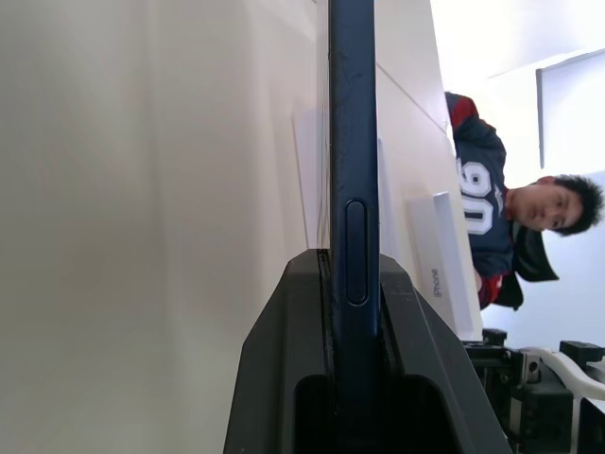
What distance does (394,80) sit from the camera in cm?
43.3

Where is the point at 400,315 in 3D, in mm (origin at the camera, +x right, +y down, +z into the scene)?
(18, 16, 68)

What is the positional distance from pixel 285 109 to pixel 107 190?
129mm

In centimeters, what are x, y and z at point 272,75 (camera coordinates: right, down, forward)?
(-1.7, -9.0, 21.8)

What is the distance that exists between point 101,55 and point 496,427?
5.98 inches

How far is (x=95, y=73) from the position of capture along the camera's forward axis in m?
0.125

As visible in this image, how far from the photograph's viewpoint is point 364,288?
6.3cm

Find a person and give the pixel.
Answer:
(501, 207)

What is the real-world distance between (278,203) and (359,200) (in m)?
0.140

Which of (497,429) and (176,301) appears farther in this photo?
(176,301)

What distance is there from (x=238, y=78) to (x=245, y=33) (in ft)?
0.103

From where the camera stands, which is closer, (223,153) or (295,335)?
(295,335)

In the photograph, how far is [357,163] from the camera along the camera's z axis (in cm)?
6.4

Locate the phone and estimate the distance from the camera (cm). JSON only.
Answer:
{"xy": [353, 113], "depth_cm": 6.6}

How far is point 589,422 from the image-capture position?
0.635 ft

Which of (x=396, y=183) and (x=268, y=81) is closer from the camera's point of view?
(x=268, y=81)

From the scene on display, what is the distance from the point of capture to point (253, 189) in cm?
18.5

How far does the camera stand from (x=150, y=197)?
13.4cm

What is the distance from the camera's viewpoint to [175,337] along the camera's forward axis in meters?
0.132
